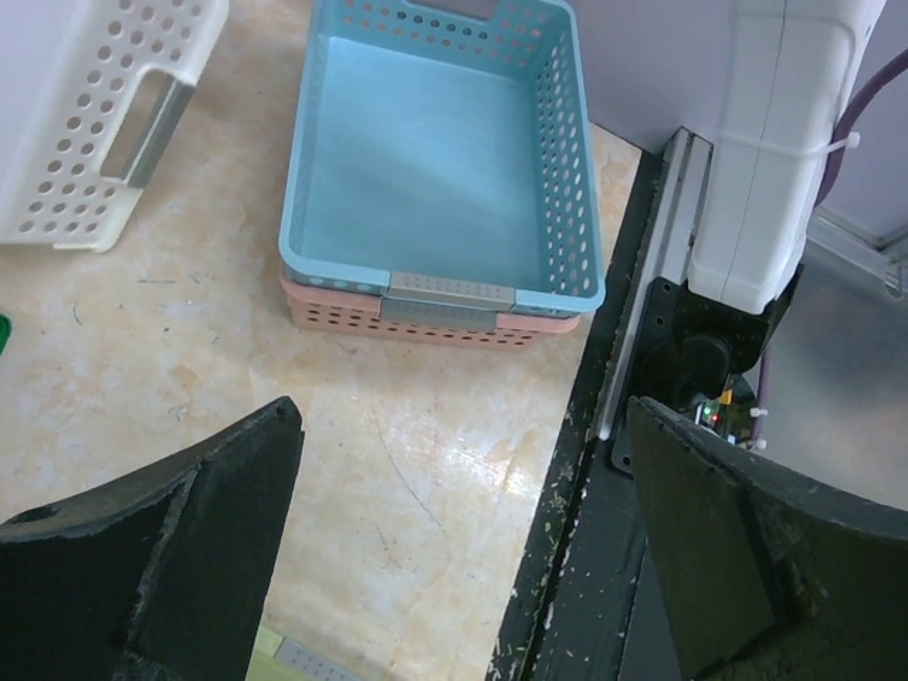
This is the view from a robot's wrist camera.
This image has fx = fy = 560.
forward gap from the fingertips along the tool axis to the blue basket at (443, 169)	342 mm
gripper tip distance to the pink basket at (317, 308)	255 mm
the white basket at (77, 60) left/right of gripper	left
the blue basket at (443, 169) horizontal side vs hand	left
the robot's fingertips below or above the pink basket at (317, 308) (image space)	below
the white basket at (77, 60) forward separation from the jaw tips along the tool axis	229 mm
